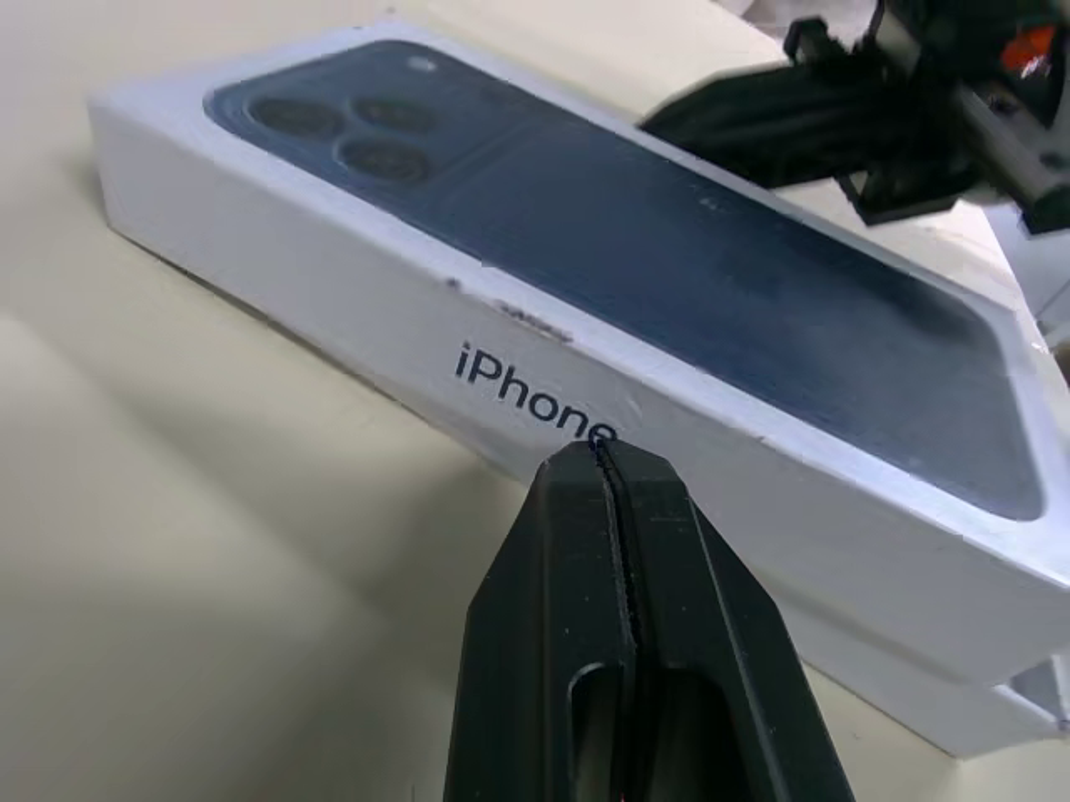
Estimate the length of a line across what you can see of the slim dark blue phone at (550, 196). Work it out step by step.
Actual size ~ 15.7 cm
Opposite edges: (288, 68), (1022, 428)
Size in the image = sqrt((1022 - 288)**2 + (428 - 68)**2) = 818 px
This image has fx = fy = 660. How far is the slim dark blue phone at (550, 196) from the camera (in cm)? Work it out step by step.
Depth = focal length * actual size / size in the image = 660 * 15.7 / 818 = 12.7 cm
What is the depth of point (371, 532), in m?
0.103
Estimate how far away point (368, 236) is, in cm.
10.3
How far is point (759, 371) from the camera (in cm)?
10.4
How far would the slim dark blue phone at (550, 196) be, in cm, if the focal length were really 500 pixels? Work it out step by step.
Depth = focal length * actual size / size in the image = 500 * 15.7 / 818 = 9.6 cm
